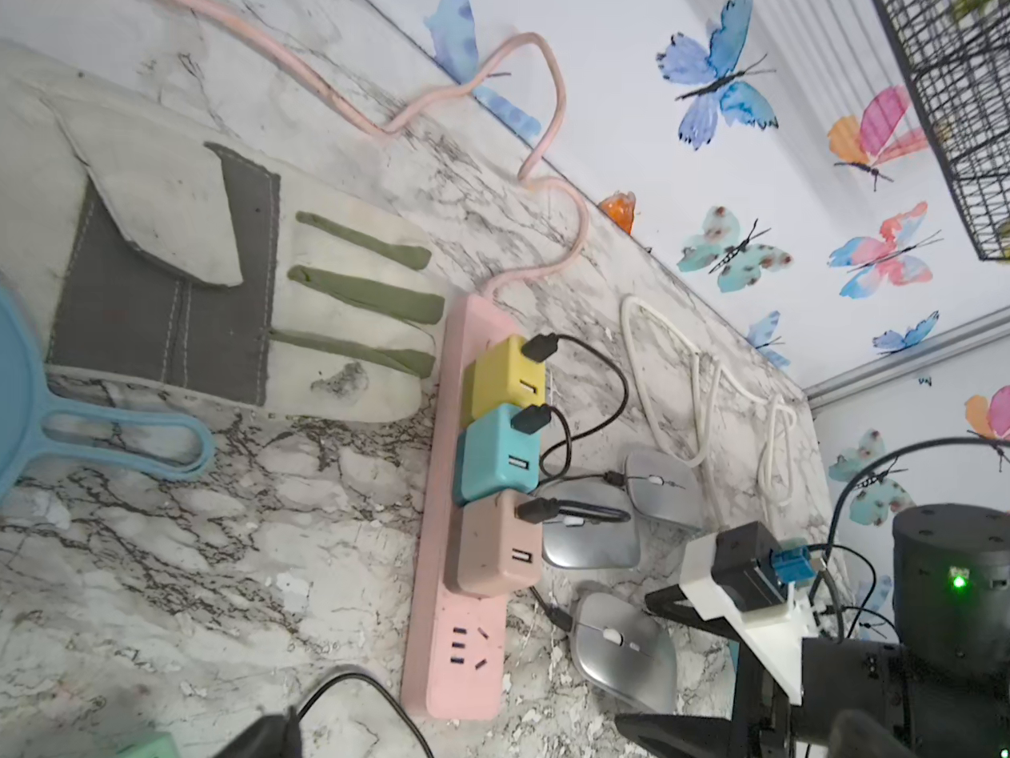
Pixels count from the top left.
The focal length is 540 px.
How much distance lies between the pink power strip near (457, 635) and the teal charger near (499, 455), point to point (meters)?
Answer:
about 0.085 m
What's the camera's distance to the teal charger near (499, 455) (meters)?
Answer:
about 0.257 m
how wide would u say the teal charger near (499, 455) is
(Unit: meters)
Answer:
about 0.041 m
